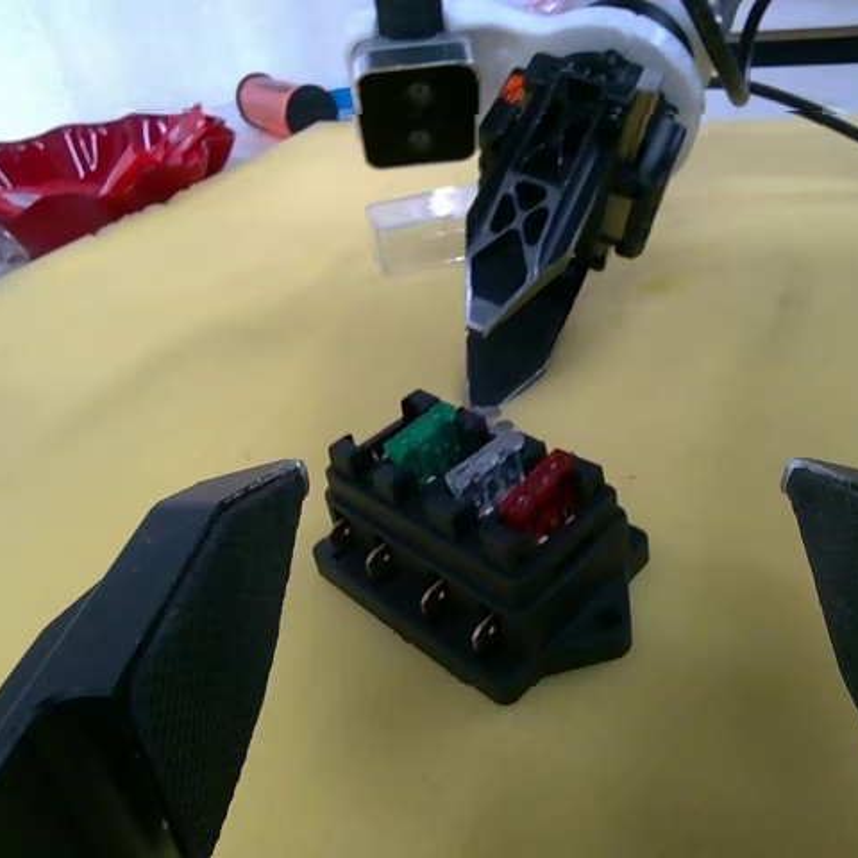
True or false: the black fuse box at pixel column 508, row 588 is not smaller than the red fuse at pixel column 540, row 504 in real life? true
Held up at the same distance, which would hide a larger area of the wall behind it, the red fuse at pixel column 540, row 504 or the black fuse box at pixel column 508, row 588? the black fuse box
